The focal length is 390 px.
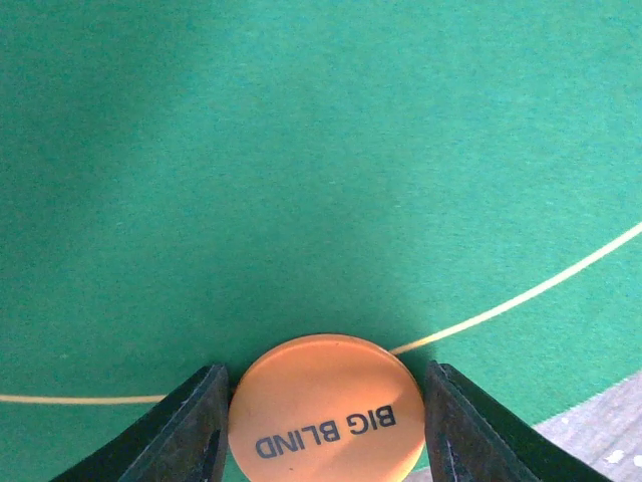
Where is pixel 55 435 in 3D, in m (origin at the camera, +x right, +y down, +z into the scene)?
(-0.067, 0.047, 0.096)

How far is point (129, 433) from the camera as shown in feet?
0.20

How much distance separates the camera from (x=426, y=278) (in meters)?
0.09

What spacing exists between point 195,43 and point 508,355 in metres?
0.10

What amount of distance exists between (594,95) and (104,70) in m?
0.10

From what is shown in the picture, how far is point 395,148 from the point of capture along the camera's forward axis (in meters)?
0.08

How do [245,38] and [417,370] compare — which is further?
[417,370]

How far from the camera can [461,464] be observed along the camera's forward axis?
7.6 centimetres

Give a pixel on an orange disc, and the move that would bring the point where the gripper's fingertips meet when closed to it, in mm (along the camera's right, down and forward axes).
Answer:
[323, 410], offset (-1, 4, -3)

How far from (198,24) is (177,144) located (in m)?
0.02

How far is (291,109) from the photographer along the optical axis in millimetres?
79

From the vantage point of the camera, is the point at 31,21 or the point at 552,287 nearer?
the point at 31,21

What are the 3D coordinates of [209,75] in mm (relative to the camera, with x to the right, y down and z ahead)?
(-23, -33, 77)

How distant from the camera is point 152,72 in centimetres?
7.6

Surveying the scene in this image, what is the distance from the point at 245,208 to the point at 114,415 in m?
0.06

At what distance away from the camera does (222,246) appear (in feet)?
0.28

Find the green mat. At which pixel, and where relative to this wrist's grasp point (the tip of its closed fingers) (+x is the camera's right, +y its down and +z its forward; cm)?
(301,151), offset (-0.6, -5.4, -1.3)

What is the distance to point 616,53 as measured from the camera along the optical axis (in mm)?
80
